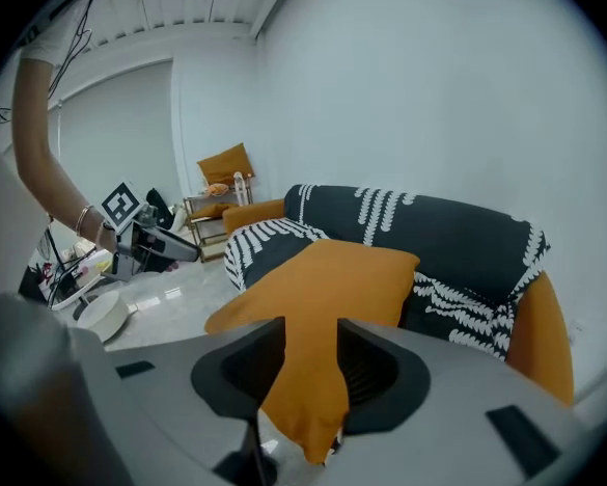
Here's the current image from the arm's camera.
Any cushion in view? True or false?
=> True
